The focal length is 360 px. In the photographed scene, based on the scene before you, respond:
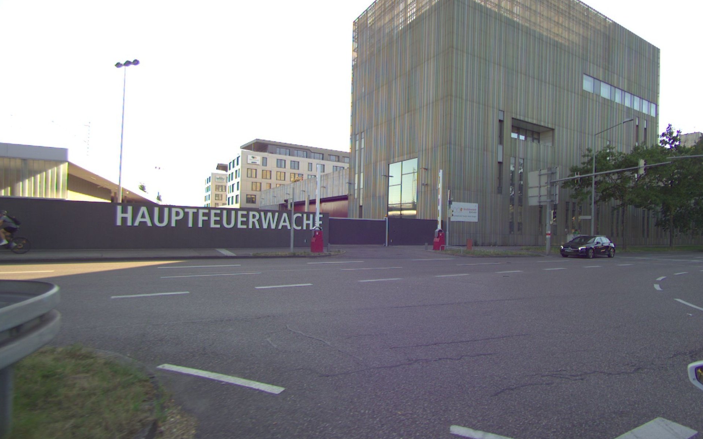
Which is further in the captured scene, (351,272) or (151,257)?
(151,257)

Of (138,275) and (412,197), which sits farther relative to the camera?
(412,197)

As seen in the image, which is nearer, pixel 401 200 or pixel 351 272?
pixel 351 272

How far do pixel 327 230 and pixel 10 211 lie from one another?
56.2 ft

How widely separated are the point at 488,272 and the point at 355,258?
23.8ft

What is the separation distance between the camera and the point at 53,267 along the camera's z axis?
481 inches

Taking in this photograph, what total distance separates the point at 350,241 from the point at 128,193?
30.3 m

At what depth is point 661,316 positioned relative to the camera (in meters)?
6.38

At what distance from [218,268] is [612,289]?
1171 centimetres

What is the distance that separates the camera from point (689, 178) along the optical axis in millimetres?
36837

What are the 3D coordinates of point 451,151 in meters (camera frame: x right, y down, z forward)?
(8.82, -5.78, 31.85)

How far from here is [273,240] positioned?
2377 cm

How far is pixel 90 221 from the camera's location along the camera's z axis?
19.0 metres

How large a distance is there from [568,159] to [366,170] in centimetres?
2290

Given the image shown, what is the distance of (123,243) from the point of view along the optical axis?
1962 cm

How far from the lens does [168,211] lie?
20827 mm

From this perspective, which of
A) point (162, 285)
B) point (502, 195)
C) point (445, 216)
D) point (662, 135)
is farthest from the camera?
point (662, 135)

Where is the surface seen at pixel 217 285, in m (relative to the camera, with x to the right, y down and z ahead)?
(-3.32, 1.57, 9.04)

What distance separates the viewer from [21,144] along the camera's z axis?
17613 mm

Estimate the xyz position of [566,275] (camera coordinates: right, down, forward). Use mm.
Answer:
(7088, 1764, 11848)

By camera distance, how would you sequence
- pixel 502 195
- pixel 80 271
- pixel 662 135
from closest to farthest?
pixel 80 271 → pixel 502 195 → pixel 662 135

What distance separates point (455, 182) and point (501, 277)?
22069mm

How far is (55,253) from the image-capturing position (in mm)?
15439
